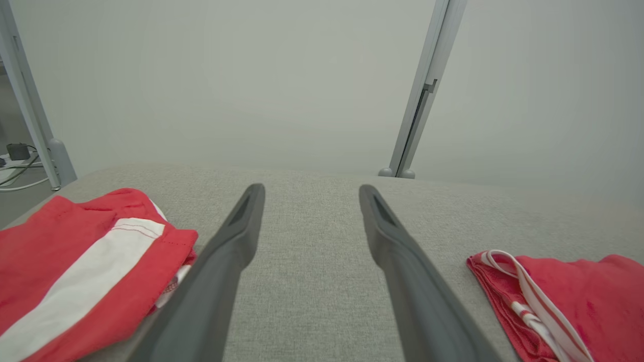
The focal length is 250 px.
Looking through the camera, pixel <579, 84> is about 627 mm away.
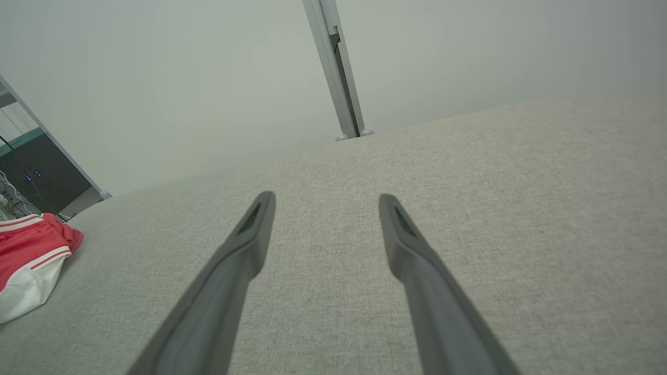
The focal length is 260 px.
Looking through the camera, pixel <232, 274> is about 71 mm away.
